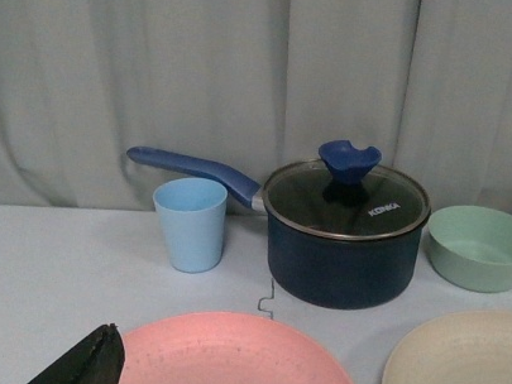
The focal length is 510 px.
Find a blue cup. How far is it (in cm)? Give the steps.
Location: (194, 250)
Edges: (190, 178), (190, 272)
Size in the image = 272 - 178 = 94 px
True size: about 10.3 cm
Depth = focal length * true size / size in the image = 510 * 10.3 / 94 = 55.9 cm
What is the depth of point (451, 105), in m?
0.536
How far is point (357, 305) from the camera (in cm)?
50.2
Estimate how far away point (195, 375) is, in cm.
42.3
